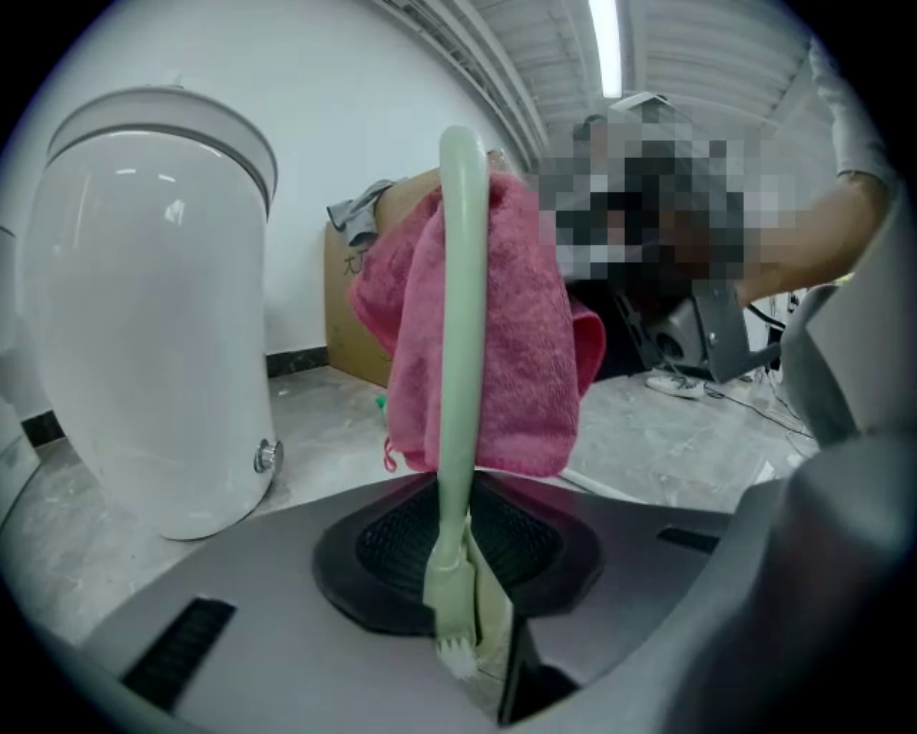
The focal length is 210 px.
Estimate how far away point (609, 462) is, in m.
0.358
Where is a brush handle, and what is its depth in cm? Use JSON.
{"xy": [466, 228], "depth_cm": 7.6}
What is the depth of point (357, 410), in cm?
54.0
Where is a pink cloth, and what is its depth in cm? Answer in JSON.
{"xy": [546, 343], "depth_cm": 8.4}
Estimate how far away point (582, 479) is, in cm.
31.1
